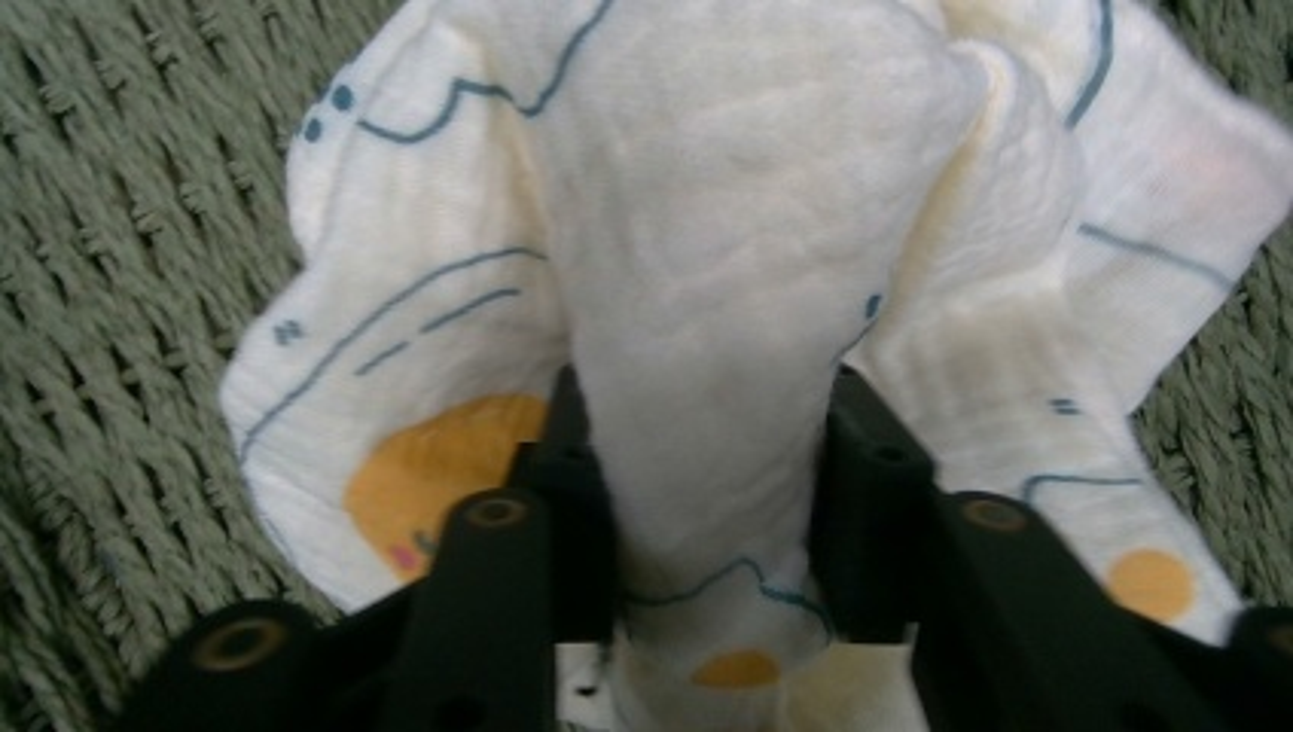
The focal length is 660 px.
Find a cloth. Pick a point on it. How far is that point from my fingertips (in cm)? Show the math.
Where the fingertips would meet: pixel (703, 410), depth ≈ 11.4 cm
Cloth: pixel (715, 196), depth ≈ 8.0 cm
Forward = object depth − fingertip depth = 8.0 − 11.4 = -3.4 cm
Right of the fingertips ≈ -0.1 cm
Down from the fingertips ≈ -2.8 cm
Distance = √(forward² + right² + down²) = √((-3.4)² + (-0.1)² + (-2.8)²) = 4.4 cm
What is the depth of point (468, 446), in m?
0.092
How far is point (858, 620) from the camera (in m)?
0.080
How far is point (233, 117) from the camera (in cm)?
11.4
